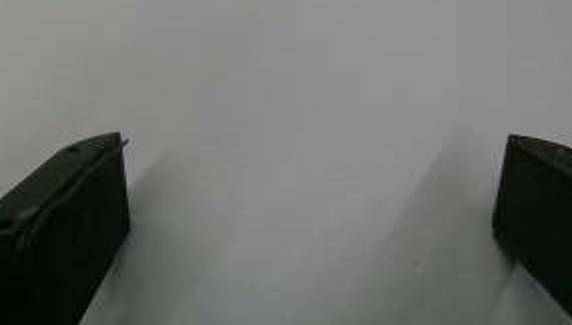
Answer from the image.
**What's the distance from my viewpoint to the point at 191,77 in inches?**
4.6 in.

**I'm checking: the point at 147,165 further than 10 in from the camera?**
No.

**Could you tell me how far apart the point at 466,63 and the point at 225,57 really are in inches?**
2.7 in.

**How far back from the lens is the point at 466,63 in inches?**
4.8 in.

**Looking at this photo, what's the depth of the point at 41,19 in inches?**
4.9 in.

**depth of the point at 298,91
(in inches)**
4.6 in.

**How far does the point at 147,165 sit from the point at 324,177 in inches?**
1.7 in.

